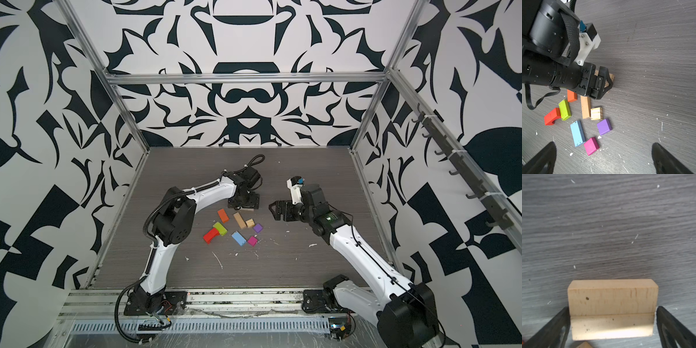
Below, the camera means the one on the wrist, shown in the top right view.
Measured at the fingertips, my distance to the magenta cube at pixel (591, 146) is 192 mm.
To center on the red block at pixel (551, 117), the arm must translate left.
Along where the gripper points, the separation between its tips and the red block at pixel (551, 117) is 205 mm.
